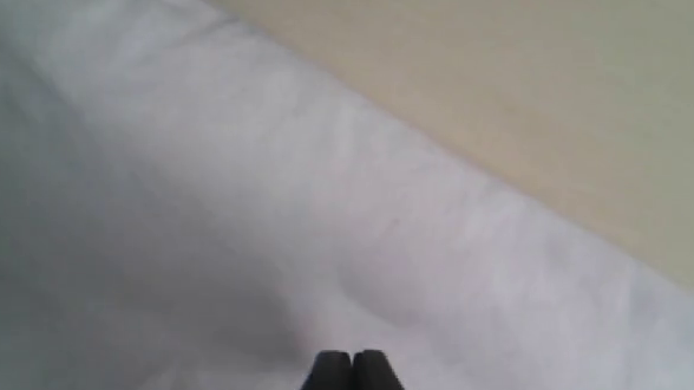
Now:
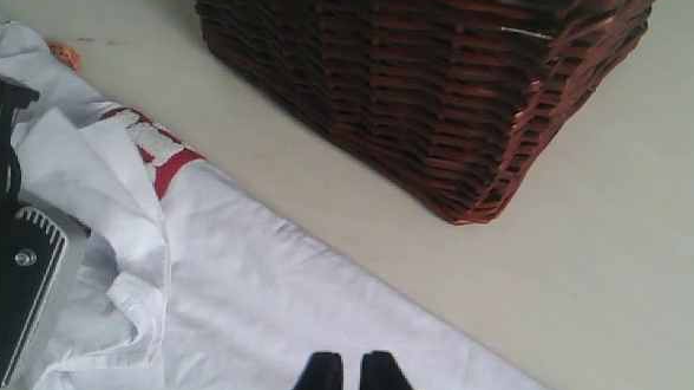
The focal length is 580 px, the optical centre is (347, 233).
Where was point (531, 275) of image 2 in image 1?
[564, 20]
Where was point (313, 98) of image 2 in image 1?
out of view
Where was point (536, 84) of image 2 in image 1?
out of view
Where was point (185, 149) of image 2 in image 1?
out of view
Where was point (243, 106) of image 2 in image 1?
out of view
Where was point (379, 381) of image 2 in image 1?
on the gripper
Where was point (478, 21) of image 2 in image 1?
out of view
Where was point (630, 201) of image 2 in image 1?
out of view
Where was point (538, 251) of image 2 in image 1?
out of view
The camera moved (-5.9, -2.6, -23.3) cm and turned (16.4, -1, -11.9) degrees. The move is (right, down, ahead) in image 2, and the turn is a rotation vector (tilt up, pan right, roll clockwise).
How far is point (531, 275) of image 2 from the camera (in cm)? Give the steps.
In image 1: (564, 20)
Lens distortion: small
With the camera's turn undone = (564, 20) rotated by (-16.4, 1, 11.9) degrees = (585, 240)
Parallax in x = 585 - 531 = 54 px
Pixels from centre = 585 - 347 = 238 px
Depth = (focal length × move right - pixels from centre × move ahead) / parallax = (580 × (-5.9) - 238 × (-23.3)) / 54 = (-3422 - (-5545.4)) / 54 = 2123.4 / 54 = 39.3 cm
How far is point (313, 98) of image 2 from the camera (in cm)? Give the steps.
In image 1: out of view, so can't triangulate
Depth ≈ 40.2 cm
